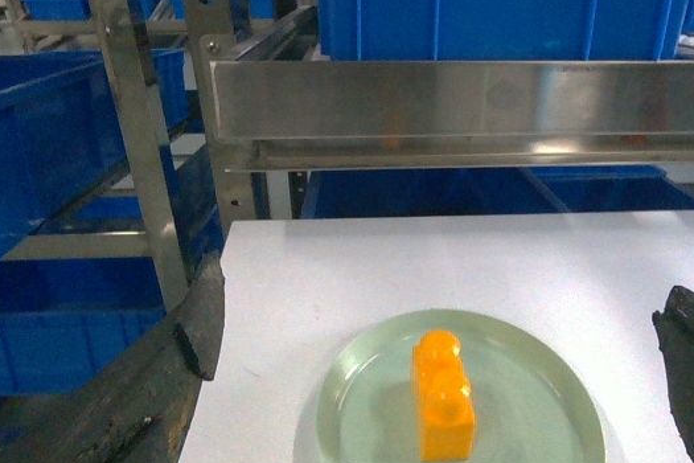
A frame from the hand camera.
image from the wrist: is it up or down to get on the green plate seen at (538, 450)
Down.
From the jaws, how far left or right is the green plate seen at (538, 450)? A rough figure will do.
Something like 88 millimetres to the right.
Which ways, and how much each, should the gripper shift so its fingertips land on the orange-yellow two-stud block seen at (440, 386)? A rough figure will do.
It needs 23 millimetres to the right, 194 millimetres down and 140 millimetres forward.
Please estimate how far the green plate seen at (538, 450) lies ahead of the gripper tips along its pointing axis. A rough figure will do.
The green plate seen at (538, 450) is 131 millimetres ahead.
